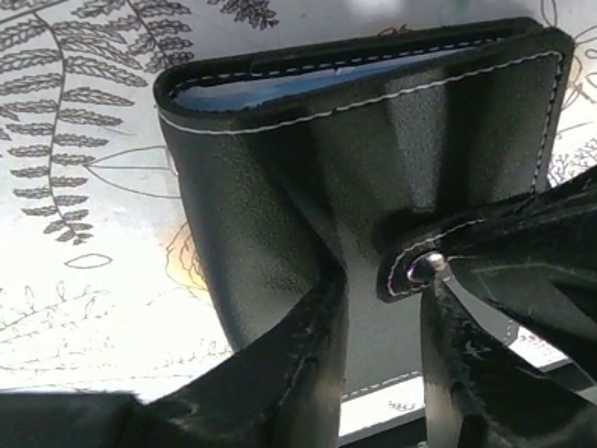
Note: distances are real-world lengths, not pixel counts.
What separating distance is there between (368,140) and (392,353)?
0.07 m

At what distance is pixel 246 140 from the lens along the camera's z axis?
111mm

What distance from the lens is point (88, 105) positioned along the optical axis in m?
0.12

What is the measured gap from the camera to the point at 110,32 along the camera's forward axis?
0.11m

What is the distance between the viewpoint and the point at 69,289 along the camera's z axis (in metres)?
0.16

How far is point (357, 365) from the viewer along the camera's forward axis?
16.9cm

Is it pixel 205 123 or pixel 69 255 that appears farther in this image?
pixel 69 255

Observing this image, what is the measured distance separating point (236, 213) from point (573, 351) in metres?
0.07

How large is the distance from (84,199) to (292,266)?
4.4 cm

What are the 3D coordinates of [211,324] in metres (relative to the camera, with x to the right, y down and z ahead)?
(-0.022, 0.026, 0.177)

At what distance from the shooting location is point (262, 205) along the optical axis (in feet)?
0.40

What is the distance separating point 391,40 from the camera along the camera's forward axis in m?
0.12

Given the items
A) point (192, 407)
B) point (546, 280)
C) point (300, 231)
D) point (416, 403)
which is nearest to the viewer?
point (192, 407)

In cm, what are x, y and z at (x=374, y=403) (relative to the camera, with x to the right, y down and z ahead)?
(2.7, 6.3, 22.9)

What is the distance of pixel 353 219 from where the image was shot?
5.12 inches

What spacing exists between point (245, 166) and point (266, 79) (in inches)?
0.62

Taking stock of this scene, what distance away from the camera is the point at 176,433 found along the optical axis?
0.04 metres

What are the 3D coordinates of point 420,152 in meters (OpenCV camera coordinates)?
(0.023, -0.014, 0.122)

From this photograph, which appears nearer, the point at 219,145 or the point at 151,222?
the point at 219,145

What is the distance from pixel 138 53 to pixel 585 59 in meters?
0.09

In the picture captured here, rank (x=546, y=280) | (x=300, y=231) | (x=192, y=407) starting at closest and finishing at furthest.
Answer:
1. (x=192, y=407)
2. (x=546, y=280)
3. (x=300, y=231)

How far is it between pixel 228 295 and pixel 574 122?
8.9 cm
